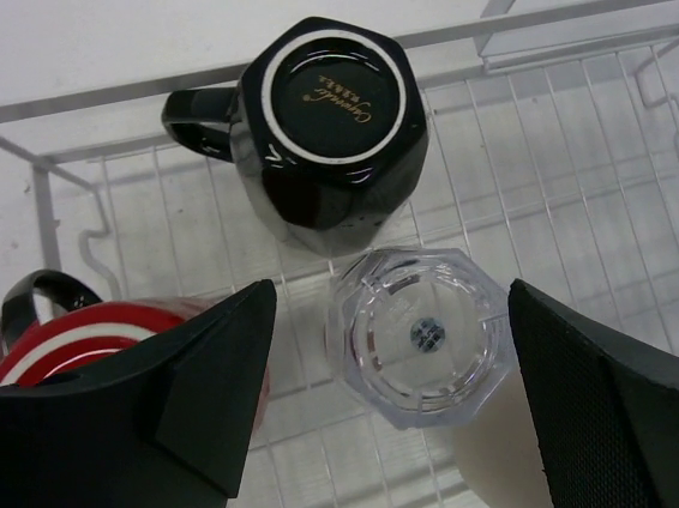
Input: With x increasing rightward in the image, would sorting the list [the red mug at (x=94, y=328), the black mug at (x=326, y=139)] by descending x leave it unchanged?
Output: no
Input: A horizontal line sweeps up the photo from the bottom edge. Which of the red mug at (x=94, y=328) or the black mug at (x=326, y=139) does it touch first?
Output: the red mug
Input: Which way must the camera pan, left or right, for the dish rack at (x=588, y=175) to arrive at the middle of the frame?
Output: right
